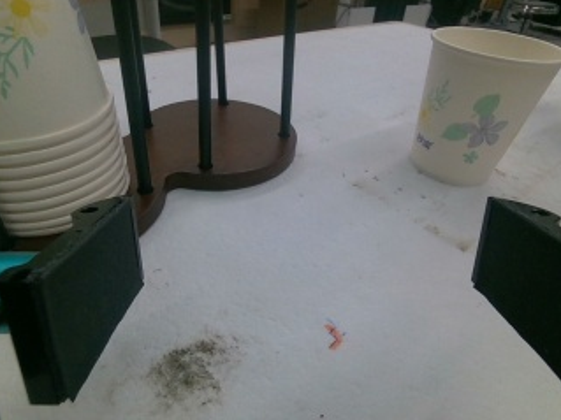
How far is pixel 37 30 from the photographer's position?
0.413ft

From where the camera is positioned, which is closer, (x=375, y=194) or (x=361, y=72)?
(x=375, y=194)

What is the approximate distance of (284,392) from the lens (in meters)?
0.127

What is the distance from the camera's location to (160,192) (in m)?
0.195

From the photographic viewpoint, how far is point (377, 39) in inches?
21.70

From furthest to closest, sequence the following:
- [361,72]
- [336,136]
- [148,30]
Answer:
[148,30] > [361,72] > [336,136]

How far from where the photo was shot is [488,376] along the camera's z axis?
13.9cm

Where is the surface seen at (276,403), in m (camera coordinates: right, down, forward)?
(-0.001, 0.063, 0.124)

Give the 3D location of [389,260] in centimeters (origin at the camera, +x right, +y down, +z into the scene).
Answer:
(5.2, 2.4, 18.3)

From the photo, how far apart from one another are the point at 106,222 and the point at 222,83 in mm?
215

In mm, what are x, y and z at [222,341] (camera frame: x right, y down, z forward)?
(-21, 49, 140)

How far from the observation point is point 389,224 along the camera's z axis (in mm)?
206

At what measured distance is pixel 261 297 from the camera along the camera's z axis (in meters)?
0.158

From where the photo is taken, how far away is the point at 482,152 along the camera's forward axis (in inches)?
8.99

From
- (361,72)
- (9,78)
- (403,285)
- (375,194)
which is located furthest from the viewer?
(361,72)

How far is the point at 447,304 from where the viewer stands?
0.539 ft

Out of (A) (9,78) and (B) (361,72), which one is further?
(B) (361,72)

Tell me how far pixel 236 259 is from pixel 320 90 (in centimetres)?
23.7

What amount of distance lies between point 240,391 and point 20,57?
134 millimetres

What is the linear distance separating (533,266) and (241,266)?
0.381 feet

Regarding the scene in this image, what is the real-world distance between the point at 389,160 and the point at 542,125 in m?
0.179

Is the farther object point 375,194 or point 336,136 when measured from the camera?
point 336,136

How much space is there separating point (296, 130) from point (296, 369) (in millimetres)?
192
